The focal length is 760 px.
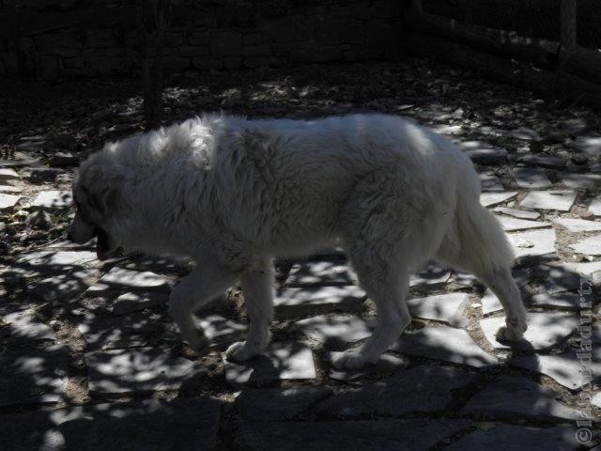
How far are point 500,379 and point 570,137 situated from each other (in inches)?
189

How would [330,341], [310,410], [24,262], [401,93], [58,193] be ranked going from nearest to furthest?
[310,410], [330,341], [24,262], [58,193], [401,93]

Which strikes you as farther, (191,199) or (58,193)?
(58,193)

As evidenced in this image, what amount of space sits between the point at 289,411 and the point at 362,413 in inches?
14.3

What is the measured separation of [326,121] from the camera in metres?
4.52

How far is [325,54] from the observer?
1287 centimetres

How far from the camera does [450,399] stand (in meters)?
3.80

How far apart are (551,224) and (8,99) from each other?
865 centimetres

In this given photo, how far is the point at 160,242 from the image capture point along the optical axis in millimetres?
4609

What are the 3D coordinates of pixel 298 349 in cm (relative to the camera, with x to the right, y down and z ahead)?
(-1, 73, 446)

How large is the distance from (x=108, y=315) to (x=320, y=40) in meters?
8.72

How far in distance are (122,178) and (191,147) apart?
0.45m

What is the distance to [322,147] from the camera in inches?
170

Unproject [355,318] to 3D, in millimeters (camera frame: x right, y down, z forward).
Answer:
(347, 589, 4820)

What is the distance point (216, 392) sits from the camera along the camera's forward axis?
407 centimetres

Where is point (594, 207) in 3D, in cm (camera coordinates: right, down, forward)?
(239, -15, 621)

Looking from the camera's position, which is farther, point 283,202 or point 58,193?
point 58,193

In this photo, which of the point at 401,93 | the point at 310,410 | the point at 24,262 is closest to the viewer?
the point at 310,410

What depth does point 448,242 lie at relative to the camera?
4.36 metres

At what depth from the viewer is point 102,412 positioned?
12.7ft

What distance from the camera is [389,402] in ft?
12.5

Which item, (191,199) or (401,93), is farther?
(401,93)

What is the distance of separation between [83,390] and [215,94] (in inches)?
296
